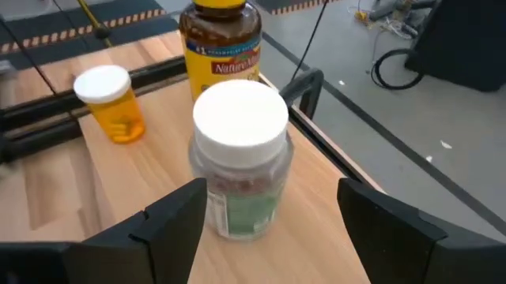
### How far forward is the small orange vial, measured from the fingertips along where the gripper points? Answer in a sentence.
Moving straight along its axis, the tool tip reaches the level of the small orange vial after 4.9 inches.

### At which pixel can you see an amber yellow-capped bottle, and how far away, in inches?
[220, 43], 8.1 inches

